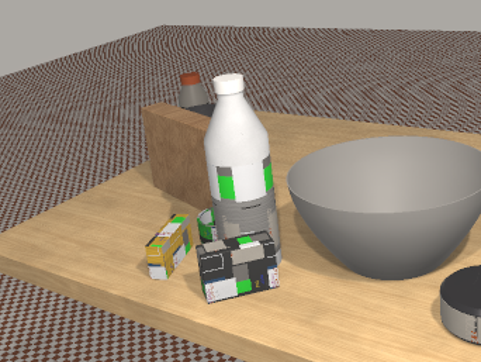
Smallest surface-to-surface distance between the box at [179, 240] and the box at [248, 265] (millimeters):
50
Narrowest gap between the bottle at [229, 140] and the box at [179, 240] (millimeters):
46
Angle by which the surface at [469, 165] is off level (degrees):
72
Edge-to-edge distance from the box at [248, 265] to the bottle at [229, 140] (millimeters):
8
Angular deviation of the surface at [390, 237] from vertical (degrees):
22
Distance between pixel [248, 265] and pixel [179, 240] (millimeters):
118
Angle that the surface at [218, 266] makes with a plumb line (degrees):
0
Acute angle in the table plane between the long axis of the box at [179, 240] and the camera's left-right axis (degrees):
73
